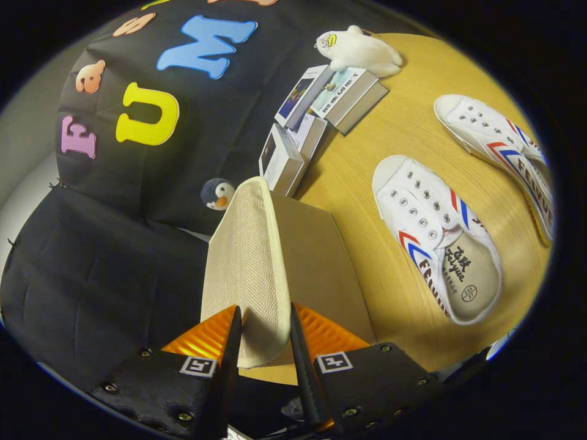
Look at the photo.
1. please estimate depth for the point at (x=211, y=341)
82 mm
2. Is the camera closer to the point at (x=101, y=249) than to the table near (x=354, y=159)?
no
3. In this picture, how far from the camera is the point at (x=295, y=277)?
197 mm
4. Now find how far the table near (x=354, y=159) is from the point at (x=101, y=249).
1122 mm
